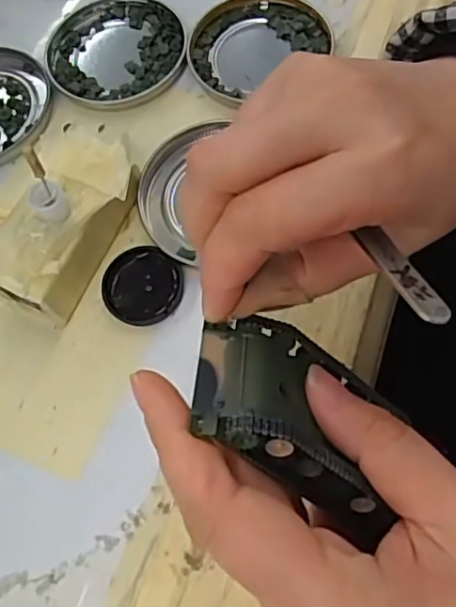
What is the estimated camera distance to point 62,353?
279 mm

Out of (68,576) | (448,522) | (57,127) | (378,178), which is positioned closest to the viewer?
(378,178)

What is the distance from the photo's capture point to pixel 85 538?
25.6 cm

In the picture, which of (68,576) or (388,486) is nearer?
(388,486)

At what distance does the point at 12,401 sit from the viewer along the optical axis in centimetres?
27.4

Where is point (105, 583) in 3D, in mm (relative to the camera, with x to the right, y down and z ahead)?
(-45, 99, 250)

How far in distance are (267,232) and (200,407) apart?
0.06 metres

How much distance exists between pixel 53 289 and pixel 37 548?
0.317 ft

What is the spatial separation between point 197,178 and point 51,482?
0.15m

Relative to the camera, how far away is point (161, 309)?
0.28 m

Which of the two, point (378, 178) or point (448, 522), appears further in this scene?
point (448, 522)

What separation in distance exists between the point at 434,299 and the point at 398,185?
0.105 feet

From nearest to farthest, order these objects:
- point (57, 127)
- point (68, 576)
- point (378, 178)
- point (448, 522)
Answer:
point (378, 178)
point (448, 522)
point (68, 576)
point (57, 127)

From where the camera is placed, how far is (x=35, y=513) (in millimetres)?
260

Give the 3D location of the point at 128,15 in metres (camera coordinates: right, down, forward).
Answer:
(-0.060, -0.173, 0.340)

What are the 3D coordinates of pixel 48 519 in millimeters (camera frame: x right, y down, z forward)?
(-69, 80, 259)

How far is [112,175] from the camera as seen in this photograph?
0.872 ft

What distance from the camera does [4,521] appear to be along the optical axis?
261 mm

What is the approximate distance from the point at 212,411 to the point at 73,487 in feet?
0.34

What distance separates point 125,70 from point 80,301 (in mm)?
136

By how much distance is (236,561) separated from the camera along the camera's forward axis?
16.7 cm

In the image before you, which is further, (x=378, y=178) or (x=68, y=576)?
(x=68, y=576)

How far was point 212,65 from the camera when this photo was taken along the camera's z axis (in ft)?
1.05
